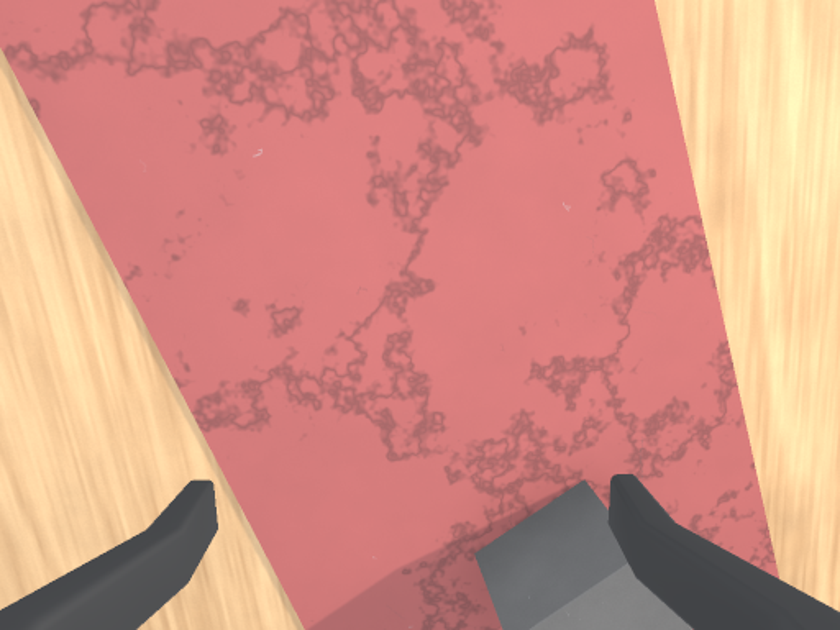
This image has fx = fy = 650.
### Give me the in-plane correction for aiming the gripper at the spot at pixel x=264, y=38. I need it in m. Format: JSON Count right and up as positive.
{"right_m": -0.06, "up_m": 0.11}

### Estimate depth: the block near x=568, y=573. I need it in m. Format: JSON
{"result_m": 0.28}

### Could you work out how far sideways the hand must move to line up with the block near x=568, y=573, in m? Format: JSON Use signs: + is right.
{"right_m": 0.07}

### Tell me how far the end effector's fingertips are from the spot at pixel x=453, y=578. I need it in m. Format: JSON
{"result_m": 0.22}

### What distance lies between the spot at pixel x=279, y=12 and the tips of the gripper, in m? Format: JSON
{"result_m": 0.20}

